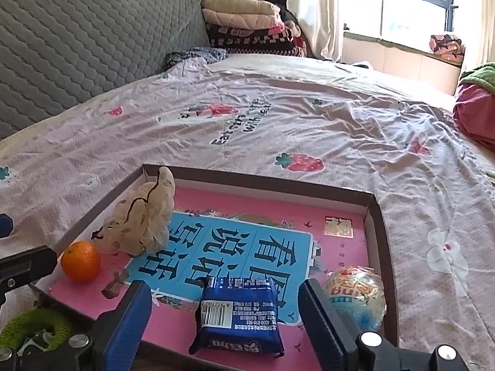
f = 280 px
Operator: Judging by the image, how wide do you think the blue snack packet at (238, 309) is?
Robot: Roughly 5.7cm
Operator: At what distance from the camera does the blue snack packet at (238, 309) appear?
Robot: Roughly 18.7cm
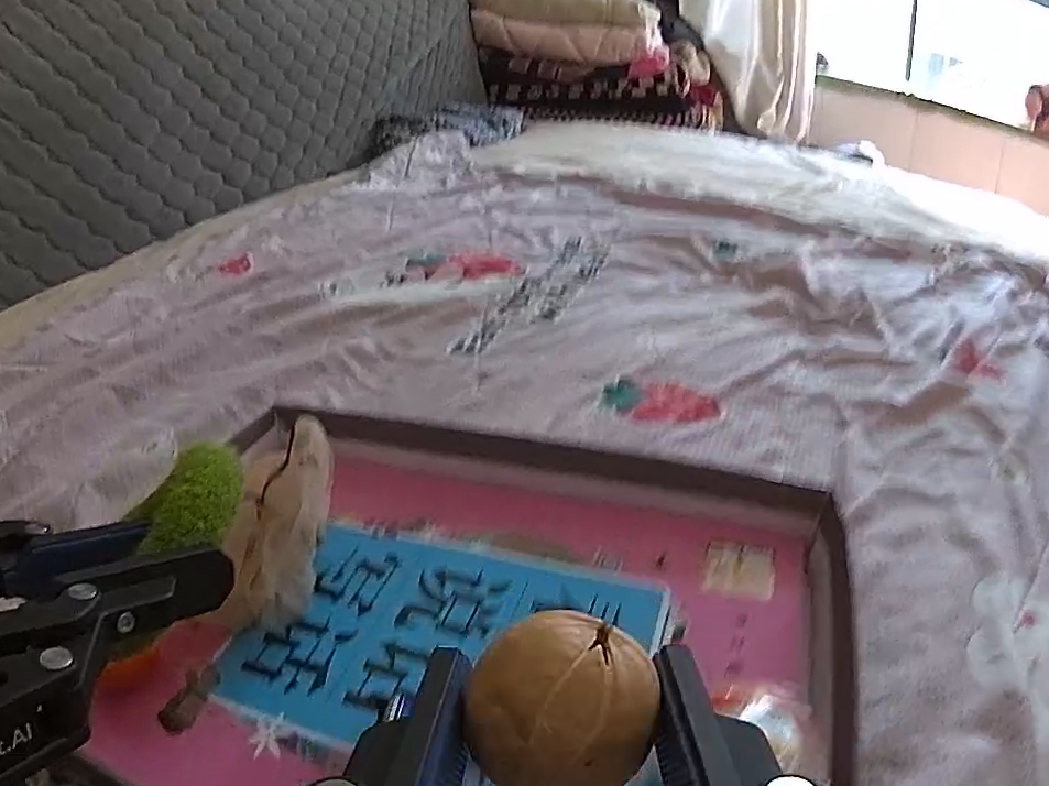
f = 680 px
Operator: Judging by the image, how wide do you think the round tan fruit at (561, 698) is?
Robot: Roughly 3.1cm
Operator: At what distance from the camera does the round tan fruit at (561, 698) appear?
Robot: Roughly 9.8cm
